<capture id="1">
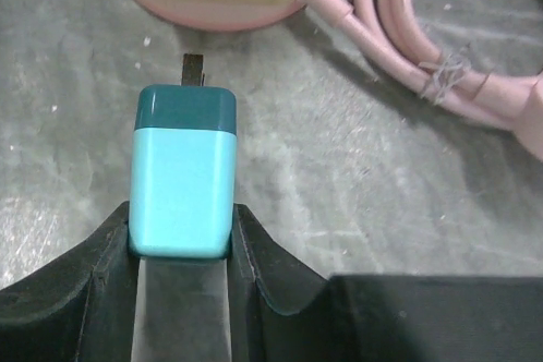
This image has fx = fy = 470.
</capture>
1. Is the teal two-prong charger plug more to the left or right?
left
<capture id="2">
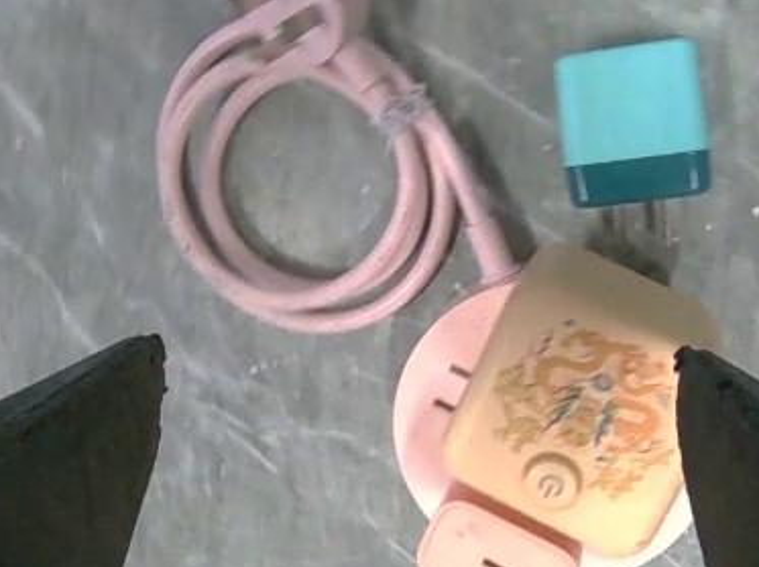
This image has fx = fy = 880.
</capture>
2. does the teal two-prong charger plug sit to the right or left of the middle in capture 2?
right
